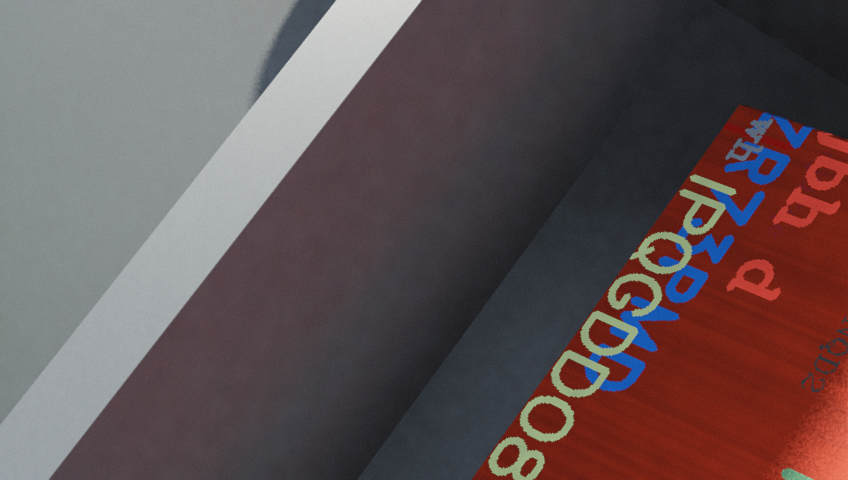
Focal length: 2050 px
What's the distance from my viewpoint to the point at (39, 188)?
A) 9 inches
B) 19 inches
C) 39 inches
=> B
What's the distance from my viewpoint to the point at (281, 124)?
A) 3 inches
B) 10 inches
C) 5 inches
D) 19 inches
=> B
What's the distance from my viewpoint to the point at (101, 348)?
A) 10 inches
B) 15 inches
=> A
